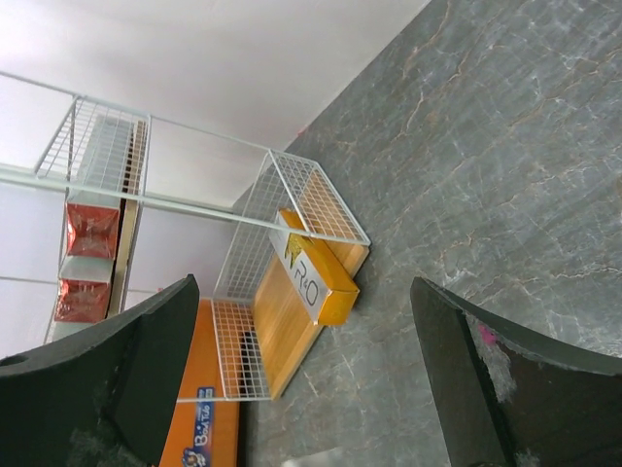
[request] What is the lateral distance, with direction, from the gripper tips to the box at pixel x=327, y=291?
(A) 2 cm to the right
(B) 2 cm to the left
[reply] (A) 2 cm to the right
